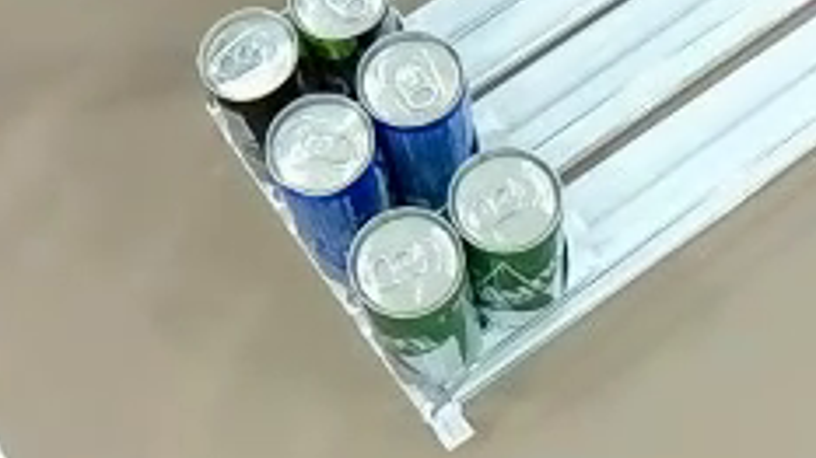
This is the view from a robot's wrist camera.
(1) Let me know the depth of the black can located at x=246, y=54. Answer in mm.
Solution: 611 millimeters
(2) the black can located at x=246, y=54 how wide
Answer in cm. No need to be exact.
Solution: 5 centimeters
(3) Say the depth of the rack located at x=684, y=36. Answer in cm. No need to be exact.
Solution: 75 centimeters
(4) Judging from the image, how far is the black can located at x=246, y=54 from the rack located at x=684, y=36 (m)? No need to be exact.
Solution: 0.27 meters
